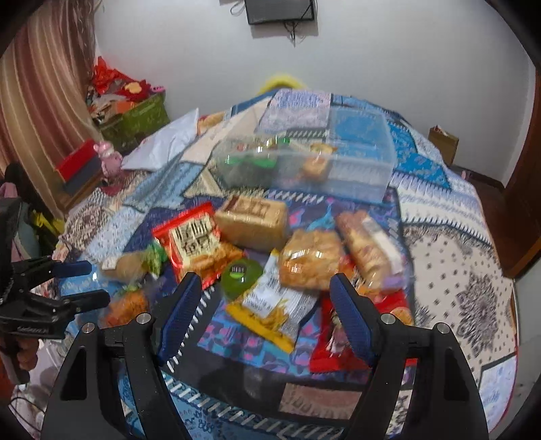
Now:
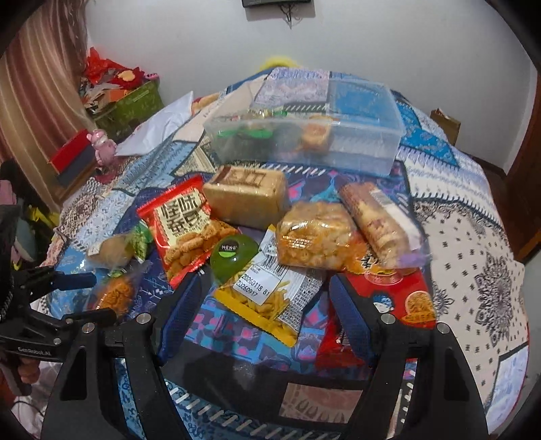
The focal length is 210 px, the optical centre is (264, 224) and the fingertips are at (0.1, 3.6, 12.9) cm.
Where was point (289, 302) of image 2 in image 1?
[288, 316]
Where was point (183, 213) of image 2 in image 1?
[196, 236]
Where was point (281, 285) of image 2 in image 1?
[282, 302]
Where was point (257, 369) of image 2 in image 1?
[260, 371]
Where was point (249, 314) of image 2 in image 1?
[254, 326]
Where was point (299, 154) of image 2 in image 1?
[300, 181]
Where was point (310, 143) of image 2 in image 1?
[310, 172]
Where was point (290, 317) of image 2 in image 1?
[289, 328]
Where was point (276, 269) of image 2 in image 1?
[278, 288]
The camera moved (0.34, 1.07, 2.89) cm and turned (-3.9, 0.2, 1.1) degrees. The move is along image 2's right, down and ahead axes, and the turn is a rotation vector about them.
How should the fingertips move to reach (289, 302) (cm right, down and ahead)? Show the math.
In image 1: (288, 316)
Lens distortion: small
Corrected for the turn = (288, 316) rotated by (3.9, -0.2, -1.1) degrees = (288, 299)
Parallax in y = 299 − 302 = -3 px, too small to triangulate
Depth by eye ≈ 13.0 cm
Right of the camera ≈ 1.6 cm
Down from the camera ≈ 5.1 cm
Offset = (right, down, depth) − fingertips = (1.6, 5.1, 13.0) − (0.1, 3.6, 12.9) = (1.5, 1.5, 0.1) cm
Between the fingers? maybe
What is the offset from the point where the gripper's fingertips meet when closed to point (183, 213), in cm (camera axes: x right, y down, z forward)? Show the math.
In image 1: (196, 236)
Lens distortion: too large to triangulate
Depth by eye ≈ 20.4 cm
Right of the camera ≈ -8.3 cm
Down from the camera ≈ -1.1 cm
Offset = (right, down, depth) − fingertips = (-8.3, -1.1, 20.4) − (0.1, 3.6, 12.9) = (-8.4, -4.7, 7.5) cm
Between the fingers? no
